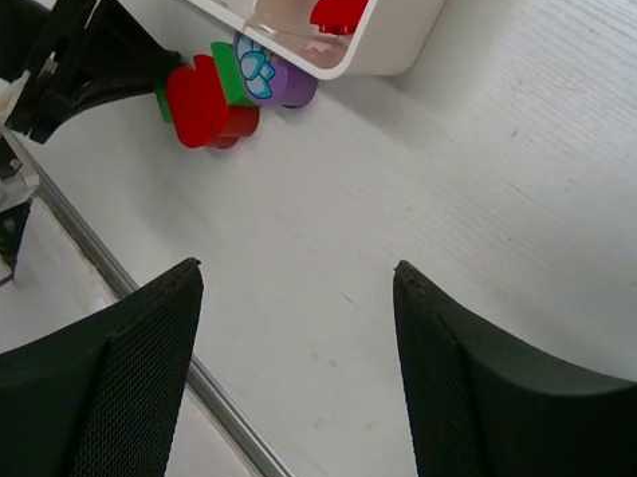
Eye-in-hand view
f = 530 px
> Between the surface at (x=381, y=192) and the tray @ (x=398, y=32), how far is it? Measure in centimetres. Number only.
10.9
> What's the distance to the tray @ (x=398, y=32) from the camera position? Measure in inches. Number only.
10.8
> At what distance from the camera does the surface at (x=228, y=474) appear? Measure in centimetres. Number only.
46.6
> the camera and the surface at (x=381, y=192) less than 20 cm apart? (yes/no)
No
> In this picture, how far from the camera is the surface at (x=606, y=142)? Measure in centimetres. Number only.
27.0
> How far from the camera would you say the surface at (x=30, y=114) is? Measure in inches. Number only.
13.1
